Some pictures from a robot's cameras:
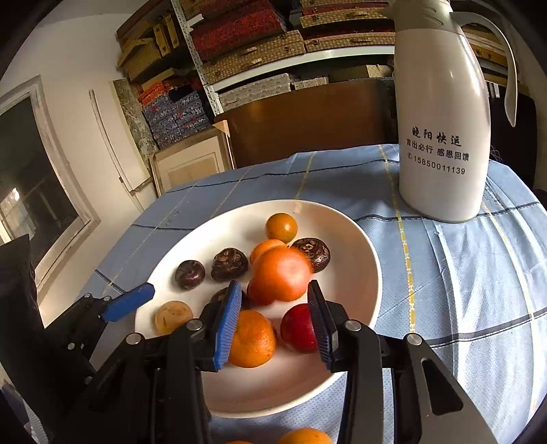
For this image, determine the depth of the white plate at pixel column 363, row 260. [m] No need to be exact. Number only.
0.18
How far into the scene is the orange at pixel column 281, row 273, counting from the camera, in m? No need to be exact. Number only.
0.18
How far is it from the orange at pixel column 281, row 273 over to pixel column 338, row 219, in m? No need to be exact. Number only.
0.09
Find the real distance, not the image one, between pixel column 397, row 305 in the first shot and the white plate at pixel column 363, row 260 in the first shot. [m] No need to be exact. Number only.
0.05
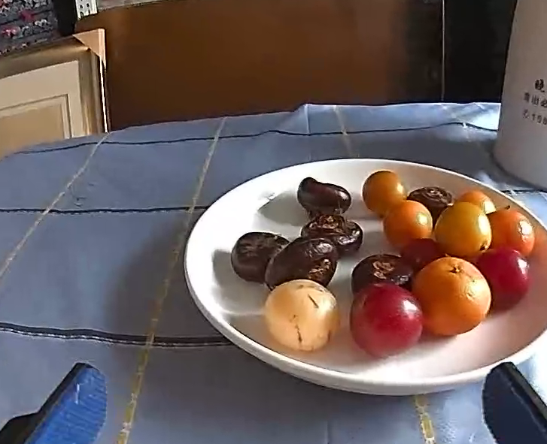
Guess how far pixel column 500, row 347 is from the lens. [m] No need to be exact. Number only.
0.24
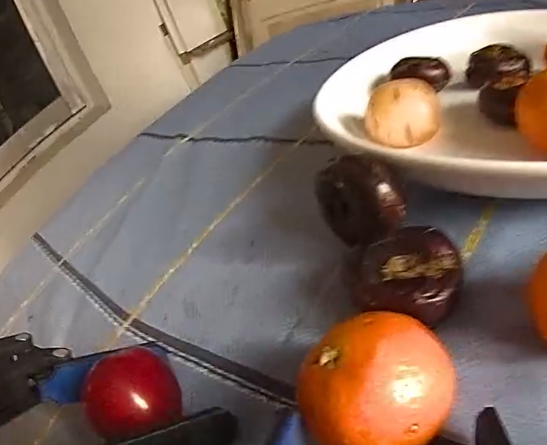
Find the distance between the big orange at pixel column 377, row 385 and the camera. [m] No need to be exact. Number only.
0.10
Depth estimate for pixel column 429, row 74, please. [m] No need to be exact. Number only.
0.27
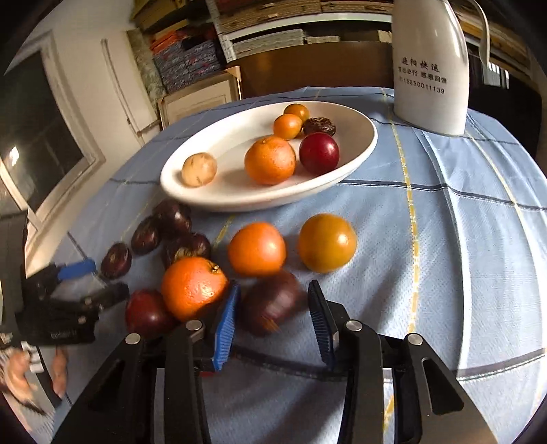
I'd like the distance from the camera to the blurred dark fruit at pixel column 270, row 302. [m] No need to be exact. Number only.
0.10
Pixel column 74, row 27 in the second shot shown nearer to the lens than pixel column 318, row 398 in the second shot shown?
No.
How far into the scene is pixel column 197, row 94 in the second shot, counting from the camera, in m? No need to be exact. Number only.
1.15
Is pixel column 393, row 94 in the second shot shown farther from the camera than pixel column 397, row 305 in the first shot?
Yes.
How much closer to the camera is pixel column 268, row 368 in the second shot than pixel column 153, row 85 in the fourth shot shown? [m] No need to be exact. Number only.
0.80
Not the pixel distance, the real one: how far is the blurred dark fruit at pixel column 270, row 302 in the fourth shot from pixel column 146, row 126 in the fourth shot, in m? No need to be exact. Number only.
1.57
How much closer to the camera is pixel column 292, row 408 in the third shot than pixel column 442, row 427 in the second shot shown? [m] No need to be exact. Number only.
0.06
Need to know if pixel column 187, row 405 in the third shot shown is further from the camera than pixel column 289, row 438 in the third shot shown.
Yes.
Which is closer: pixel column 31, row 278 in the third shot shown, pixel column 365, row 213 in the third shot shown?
pixel column 365, row 213 in the third shot shown
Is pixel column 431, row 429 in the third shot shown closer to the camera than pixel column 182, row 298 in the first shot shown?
Yes.
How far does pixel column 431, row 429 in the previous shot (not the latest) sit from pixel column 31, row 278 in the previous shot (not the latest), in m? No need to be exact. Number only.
0.37
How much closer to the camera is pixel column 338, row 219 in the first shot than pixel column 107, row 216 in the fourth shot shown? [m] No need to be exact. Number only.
0.05
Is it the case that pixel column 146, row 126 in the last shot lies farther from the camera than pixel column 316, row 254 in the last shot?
Yes.
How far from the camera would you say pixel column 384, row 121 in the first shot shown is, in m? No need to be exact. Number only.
0.79
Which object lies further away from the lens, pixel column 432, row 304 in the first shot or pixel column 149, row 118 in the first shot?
pixel column 149, row 118 in the first shot
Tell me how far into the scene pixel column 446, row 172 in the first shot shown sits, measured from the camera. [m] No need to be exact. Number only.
0.17
